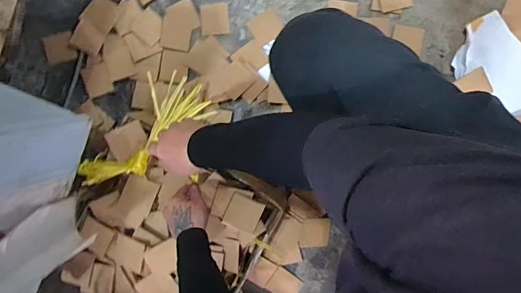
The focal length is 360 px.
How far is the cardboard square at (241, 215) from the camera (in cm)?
70.9
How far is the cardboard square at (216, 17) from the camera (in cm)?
82.8
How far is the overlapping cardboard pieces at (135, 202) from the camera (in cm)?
73.0
